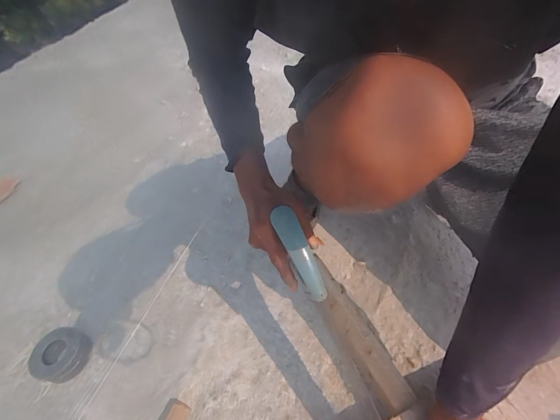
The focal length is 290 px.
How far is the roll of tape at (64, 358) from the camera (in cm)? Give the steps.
Endpoints: (30, 355), (89, 355)
True size ≈ 10.9 cm
Size in pixels = 89 − 30 = 59 px
Depth = focal length × true size / size in pixels = 290 × 10.9 / 59 = 53.6 cm
